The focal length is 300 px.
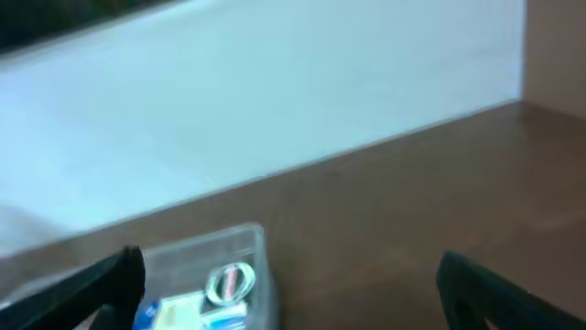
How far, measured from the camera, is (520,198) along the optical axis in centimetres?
39.8

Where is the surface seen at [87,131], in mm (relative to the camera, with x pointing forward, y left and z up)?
(575, 396, 63)

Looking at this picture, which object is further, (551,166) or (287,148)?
(287,148)

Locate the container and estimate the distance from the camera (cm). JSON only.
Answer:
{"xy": [211, 261], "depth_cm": 36.7}

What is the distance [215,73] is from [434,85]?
0.453 meters

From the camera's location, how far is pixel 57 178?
62.2 centimetres

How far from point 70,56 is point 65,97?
0.079 m

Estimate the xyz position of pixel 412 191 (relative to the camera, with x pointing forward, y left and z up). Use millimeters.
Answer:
(477, -197, -44)

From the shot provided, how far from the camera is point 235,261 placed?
36.1cm

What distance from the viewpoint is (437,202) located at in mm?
438

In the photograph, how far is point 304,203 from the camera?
533 mm

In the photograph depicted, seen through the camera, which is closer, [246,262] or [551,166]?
[246,262]

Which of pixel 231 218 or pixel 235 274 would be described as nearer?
pixel 235 274

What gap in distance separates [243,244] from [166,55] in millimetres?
362

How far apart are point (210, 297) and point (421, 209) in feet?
1.021

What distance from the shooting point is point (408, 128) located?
2.191 ft

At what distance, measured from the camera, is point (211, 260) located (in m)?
0.367

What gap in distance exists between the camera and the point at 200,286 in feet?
1.256
